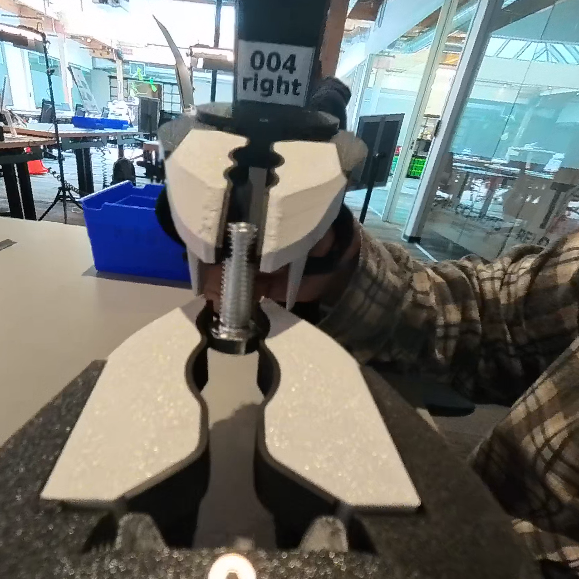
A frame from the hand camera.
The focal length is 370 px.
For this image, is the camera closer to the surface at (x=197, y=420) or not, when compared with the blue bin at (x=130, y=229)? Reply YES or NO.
YES

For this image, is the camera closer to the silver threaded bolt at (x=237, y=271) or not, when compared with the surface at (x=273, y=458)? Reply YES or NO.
NO

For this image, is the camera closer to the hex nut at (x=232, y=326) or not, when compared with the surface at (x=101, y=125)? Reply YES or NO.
YES

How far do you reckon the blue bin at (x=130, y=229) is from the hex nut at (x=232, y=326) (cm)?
About 44.0cm

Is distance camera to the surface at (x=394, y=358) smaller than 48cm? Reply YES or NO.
YES

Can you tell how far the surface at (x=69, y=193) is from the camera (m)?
About 3.427m

